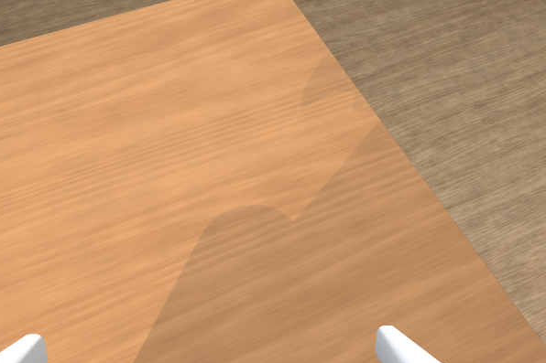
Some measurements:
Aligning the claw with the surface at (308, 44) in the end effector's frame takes 3.4 in to the right and 5.2 in up.
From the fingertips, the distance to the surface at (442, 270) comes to 9.7 in.
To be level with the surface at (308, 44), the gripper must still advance 13.4 in.
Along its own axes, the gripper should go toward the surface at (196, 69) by 1.4 in to the left and 4.1 in up.
